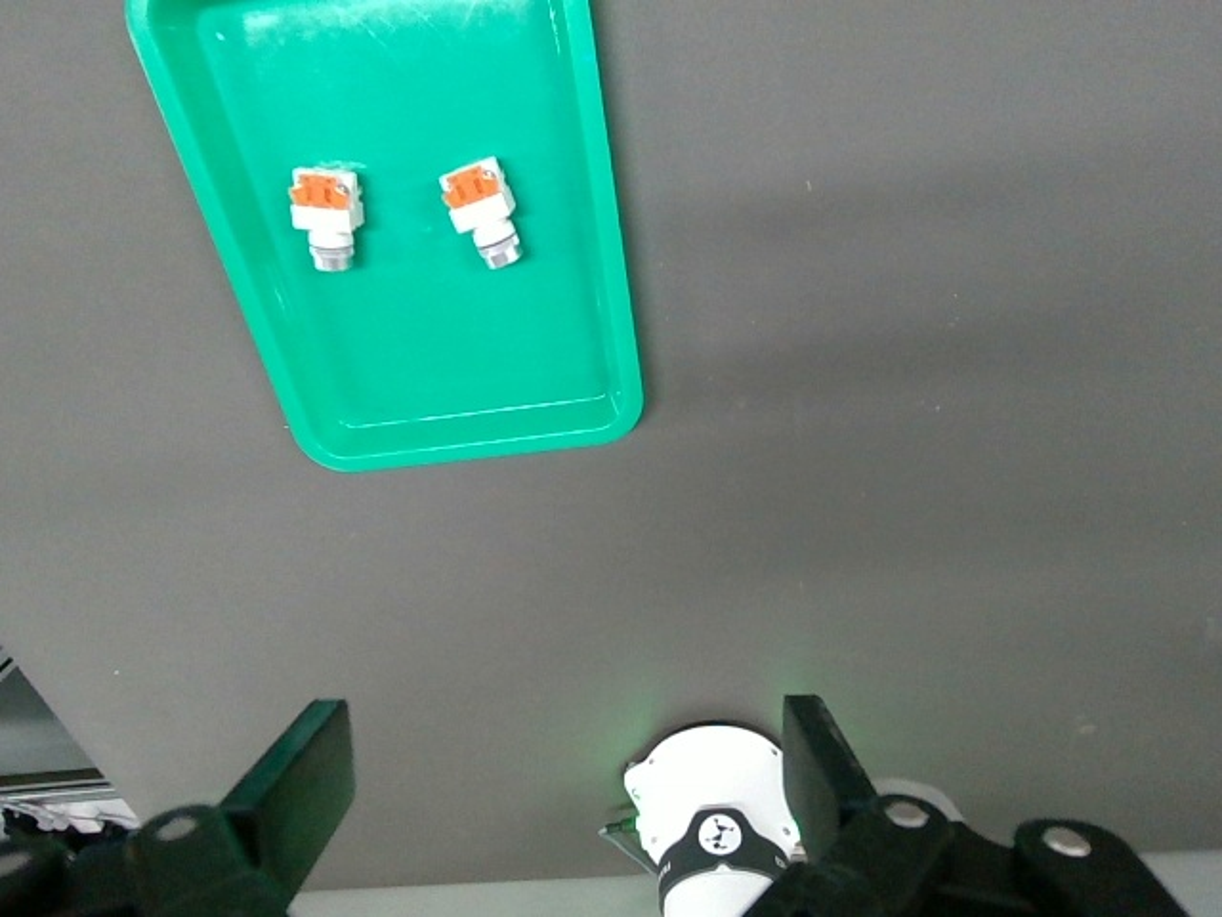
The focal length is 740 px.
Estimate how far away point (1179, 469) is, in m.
0.577
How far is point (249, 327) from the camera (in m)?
0.510
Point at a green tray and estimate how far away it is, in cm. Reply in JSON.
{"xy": [413, 358], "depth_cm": 54.9}
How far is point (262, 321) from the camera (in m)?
0.508
